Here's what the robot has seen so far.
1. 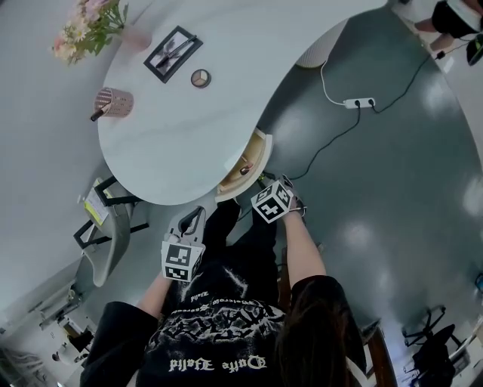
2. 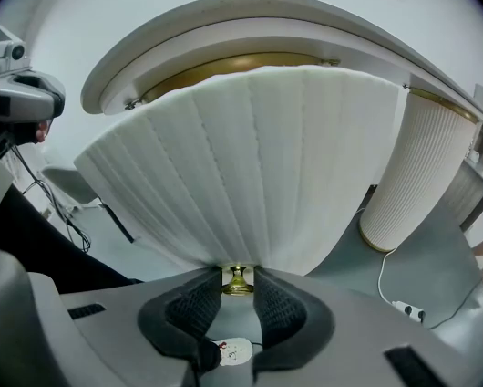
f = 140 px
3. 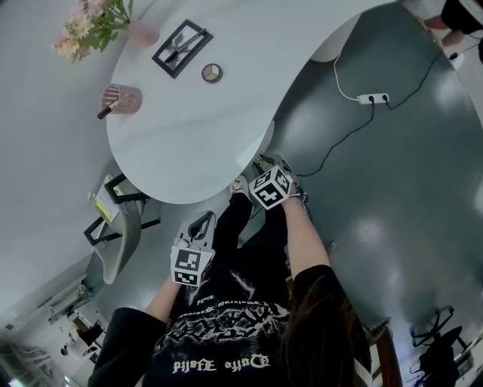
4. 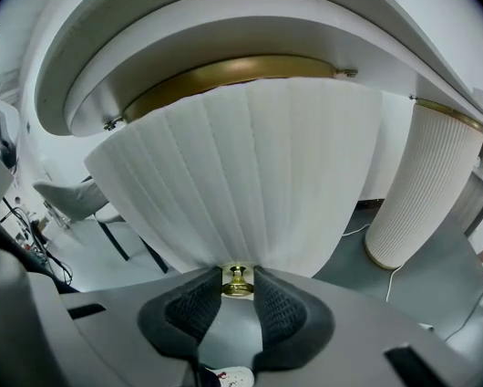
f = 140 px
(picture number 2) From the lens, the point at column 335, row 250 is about 62.9 centimetres away.
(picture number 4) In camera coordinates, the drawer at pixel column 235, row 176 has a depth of 7.8 centimetres.
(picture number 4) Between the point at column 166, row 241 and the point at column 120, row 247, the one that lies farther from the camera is the point at column 120, row 247.
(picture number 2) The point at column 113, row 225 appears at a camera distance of 103.2 centimetres.
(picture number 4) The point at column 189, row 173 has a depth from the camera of 7.6 centimetres.
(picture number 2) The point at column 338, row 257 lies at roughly 60.0 centimetres from the camera.
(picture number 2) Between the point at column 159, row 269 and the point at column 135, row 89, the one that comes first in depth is the point at column 135, row 89.
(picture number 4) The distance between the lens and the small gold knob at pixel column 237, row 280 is 9.9 centimetres.
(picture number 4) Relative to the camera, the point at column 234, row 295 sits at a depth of 9.7 centimetres.
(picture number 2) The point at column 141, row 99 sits 17.3 centimetres from the camera.
